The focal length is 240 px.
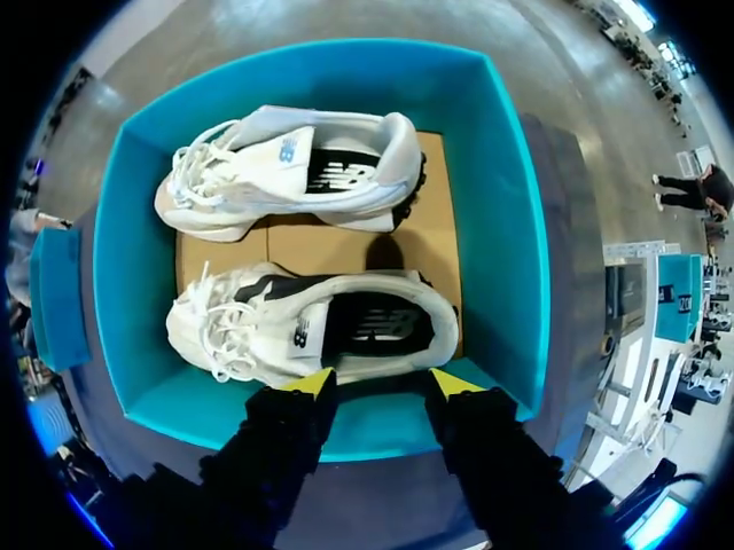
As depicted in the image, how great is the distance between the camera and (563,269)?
0.285 metres

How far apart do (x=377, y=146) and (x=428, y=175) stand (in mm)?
90

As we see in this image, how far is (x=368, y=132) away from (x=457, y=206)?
0.420ft

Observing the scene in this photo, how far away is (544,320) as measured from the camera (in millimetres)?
130

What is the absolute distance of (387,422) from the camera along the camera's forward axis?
0.154 metres

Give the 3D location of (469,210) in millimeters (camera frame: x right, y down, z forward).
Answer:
(85, -70, 220)

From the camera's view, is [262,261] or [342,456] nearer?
[342,456]

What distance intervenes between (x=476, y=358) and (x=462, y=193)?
173 mm

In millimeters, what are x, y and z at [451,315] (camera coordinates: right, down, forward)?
(41, 21, 142)

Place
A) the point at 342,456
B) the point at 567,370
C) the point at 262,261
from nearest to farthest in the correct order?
the point at 342,456 < the point at 262,261 < the point at 567,370

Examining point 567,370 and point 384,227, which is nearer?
point 384,227

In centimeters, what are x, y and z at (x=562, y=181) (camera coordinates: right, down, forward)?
(28.9, -16.1, 28.5)

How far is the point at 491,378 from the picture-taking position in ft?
0.640

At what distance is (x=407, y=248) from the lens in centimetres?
25.7

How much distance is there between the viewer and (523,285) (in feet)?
0.486

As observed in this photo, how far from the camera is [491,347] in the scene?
200 millimetres

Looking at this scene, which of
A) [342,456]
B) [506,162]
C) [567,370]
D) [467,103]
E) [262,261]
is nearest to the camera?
[342,456]

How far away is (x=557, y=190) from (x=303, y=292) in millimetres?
380

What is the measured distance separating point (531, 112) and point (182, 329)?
54.9 cm

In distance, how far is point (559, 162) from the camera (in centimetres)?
28.4

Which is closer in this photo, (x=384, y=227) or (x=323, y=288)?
(x=323, y=288)

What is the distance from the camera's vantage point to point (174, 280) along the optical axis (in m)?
0.225

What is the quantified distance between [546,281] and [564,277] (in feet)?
0.746
